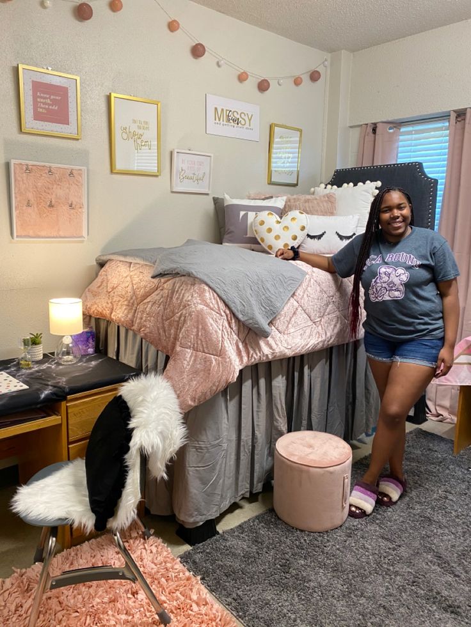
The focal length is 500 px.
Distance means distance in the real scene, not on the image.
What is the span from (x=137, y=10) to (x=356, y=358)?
7.10 feet

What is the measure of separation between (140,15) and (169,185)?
869 mm

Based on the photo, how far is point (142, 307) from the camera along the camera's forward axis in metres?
2.04

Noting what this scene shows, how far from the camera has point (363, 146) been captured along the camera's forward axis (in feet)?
11.8

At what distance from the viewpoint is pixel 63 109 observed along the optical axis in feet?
7.80

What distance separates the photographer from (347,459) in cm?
200

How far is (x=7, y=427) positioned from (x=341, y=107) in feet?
10.1

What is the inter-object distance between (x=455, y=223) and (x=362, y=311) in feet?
3.54

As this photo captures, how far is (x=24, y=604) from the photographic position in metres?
1.58

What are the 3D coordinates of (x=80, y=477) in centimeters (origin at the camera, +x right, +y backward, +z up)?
(-49, -156, -51)

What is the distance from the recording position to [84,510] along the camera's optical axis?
54.7 inches

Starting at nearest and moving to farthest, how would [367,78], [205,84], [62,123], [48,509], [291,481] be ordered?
1. [48,509]
2. [291,481]
3. [62,123]
4. [205,84]
5. [367,78]

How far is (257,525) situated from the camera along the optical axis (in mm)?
2059

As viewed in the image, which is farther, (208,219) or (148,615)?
(208,219)

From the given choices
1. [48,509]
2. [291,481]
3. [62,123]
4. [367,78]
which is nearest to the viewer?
[48,509]

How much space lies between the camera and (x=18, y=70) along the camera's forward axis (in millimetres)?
2225

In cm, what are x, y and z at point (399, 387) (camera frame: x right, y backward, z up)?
(69, -210, -31)

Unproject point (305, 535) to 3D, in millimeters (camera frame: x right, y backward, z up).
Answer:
(281, -1993, -894)

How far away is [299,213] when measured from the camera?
273 cm

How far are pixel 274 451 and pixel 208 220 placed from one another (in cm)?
157

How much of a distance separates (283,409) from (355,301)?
624 mm

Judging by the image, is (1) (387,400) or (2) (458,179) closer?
(1) (387,400)

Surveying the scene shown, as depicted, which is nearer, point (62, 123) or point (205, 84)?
point (62, 123)
